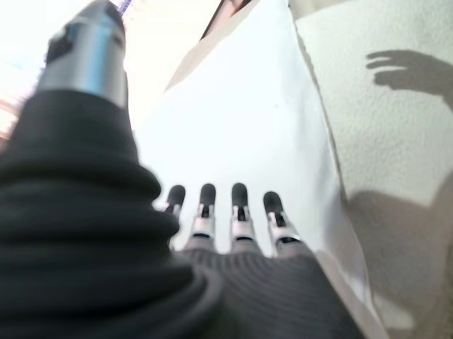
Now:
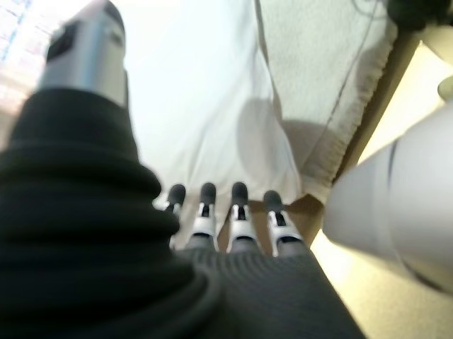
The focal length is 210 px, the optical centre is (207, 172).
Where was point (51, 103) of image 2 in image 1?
on the gripper
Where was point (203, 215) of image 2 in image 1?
on the gripper
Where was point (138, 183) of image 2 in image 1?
on the gripper
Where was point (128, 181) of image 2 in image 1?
on the gripper
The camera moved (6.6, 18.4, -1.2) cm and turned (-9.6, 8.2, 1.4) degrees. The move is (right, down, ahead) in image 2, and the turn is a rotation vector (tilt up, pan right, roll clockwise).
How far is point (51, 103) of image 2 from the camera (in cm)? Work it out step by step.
Same point in image 1: it moves with the camera, so can't triangulate
Estimated depth ≈ 6.3 cm
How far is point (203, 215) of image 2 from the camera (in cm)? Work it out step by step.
Same point in image 1: it moves with the camera, so can't triangulate
Estimated depth ≈ 13.3 cm
